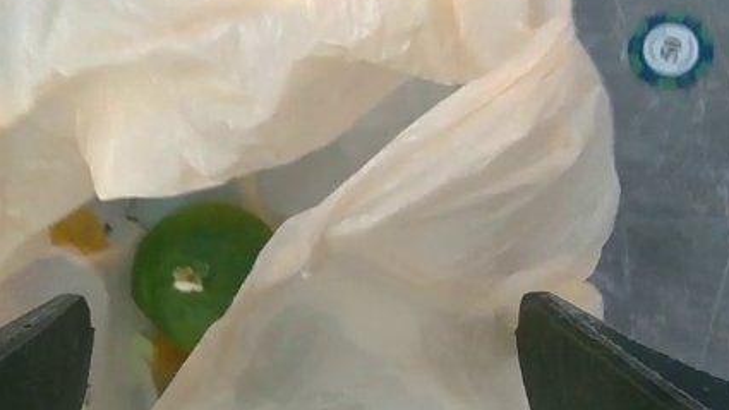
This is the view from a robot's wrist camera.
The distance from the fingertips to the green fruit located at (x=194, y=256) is 8 inches.
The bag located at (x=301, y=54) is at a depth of 7 inches.
